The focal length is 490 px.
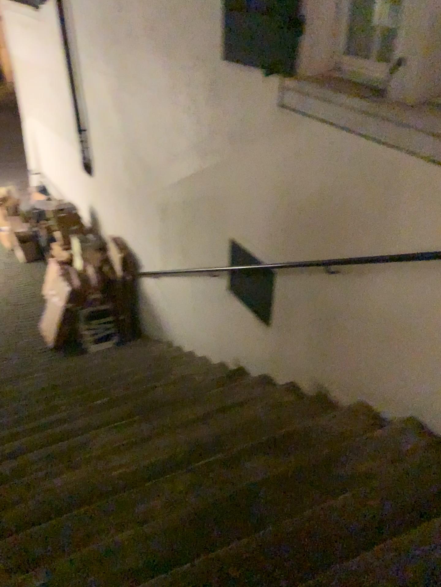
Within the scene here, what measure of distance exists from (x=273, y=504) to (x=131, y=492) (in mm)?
684

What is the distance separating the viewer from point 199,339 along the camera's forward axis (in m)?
4.34

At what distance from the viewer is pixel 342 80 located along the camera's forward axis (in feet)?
8.03

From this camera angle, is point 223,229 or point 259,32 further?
point 223,229

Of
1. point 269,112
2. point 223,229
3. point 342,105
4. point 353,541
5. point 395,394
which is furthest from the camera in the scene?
point 223,229

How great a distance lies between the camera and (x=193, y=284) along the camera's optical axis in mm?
4234

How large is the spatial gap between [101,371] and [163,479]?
102 inches

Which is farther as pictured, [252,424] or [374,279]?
[252,424]

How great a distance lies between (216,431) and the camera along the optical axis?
2822 millimetres

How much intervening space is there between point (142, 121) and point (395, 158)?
2769 mm

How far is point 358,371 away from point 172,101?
239 cm

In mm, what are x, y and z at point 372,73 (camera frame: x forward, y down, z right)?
(2318, -1019, 726)

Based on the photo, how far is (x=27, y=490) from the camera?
8.45 feet

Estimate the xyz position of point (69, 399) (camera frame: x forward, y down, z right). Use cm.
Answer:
(405, 93, -125)

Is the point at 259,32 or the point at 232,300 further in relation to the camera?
the point at 232,300

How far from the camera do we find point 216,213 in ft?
11.7

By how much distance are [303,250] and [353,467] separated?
3.96 feet

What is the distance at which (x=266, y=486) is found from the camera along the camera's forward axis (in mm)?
2105

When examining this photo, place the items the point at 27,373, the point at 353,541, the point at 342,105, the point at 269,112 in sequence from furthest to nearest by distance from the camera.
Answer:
the point at 27,373 → the point at 269,112 → the point at 342,105 → the point at 353,541

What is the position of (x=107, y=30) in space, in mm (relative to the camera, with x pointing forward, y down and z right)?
(4375, -2315, -1002)

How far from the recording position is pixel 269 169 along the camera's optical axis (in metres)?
2.86

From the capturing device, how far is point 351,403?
8.95ft

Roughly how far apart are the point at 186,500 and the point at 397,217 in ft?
5.00
